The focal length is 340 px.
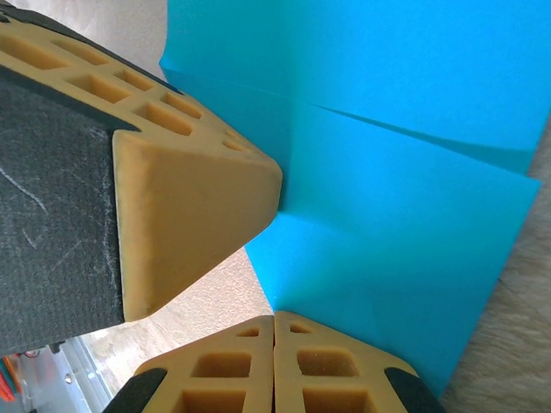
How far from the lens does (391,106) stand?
6.0 cm

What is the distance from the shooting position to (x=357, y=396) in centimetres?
5.9

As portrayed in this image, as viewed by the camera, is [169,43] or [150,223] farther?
[169,43]

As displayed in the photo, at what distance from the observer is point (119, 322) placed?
0.202 ft

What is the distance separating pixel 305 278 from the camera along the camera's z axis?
0.082 meters

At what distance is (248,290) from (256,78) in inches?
2.32

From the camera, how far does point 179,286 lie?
0.065m

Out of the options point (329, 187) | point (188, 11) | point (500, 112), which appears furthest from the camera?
point (188, 11)

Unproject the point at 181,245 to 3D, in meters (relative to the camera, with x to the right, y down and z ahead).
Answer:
(-0.017, 0.007, 0.061)

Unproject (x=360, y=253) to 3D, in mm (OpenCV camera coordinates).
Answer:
(17, 10, 70)

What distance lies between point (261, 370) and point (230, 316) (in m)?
0.050

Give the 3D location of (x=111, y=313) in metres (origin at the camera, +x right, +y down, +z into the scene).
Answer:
(-0.029, 0.019, 0.060)

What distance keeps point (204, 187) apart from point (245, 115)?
1.26 inches

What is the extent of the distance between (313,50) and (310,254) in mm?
44

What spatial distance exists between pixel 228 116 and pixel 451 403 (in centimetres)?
8.0

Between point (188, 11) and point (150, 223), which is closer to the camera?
point (150, 223)

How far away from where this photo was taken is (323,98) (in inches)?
2.70

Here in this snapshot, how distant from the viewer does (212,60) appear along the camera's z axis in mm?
90

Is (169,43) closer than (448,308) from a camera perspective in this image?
No

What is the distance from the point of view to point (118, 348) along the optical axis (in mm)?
208

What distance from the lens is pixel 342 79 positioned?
0.214 ft

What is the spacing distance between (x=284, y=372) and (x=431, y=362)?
2.7 centimetres

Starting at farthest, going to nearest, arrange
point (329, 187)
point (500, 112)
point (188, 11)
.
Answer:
point (188, 11), point (329, 187), point (500, 112)
